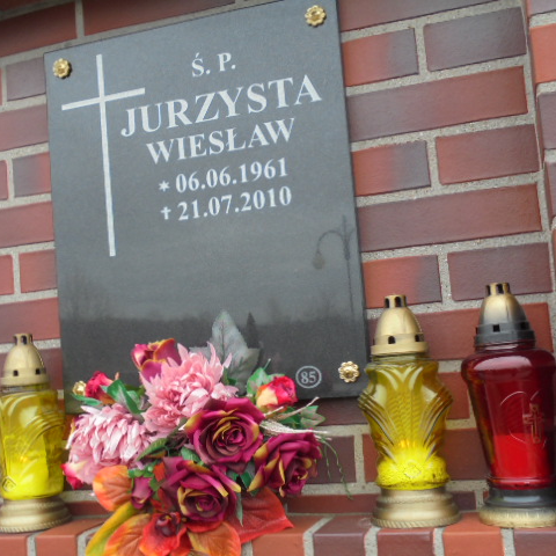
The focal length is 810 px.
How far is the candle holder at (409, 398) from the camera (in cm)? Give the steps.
Edge pixels: (397, 293), (415, 528)
Physical size: about 29.5 cm
Size in pixels = sqrt((415 - 397)^2 + (528 - 293)^2) = 236 px
Depth = focal length * physical size / size in pixels = 810 * 29.5 / 236 = 101.2 cm
